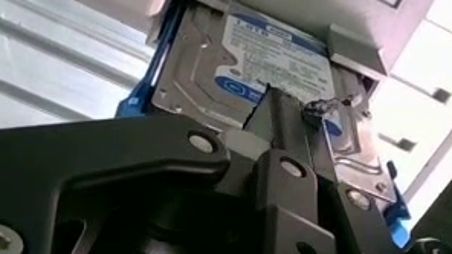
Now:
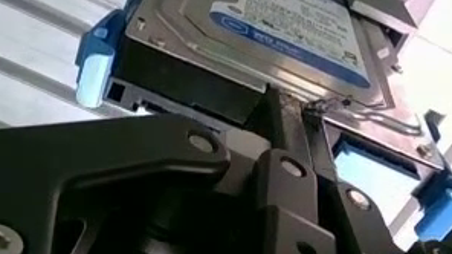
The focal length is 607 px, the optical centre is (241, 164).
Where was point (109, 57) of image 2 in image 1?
hidden
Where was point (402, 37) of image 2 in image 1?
[374, 83]
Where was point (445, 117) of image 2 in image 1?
[416, 144]
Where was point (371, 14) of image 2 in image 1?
[348, 64]
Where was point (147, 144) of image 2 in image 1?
on the gripper
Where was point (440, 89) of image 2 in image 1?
[411, 121]
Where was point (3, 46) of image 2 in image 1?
[35, 84]
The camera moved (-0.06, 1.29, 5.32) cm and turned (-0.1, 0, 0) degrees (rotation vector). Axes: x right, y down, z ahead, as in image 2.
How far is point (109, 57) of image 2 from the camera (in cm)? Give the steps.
Same point in image 1: hidden, so can't triangulate
Depth by eye ≈ 15.5 cm
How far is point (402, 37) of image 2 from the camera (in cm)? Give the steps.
Same point in image 1: (374, 83)
Lens distortion: small
Corrected for the turn = (374, 83) rotated by (0.1, 0, 0) degrees = (374, 82)
Parallax in y = 82 - 37 = 45 px
Pixels from centre = 82 - 164 = -82 px
Depth = (focal length * move down - pixels from centre * move ahead) / parallax = (607 * 1.29 - (-82) * 5.32) / 45 = (783.03 - (-436.24)) / 45 = 1219.27 / 45 = 27.1 cm
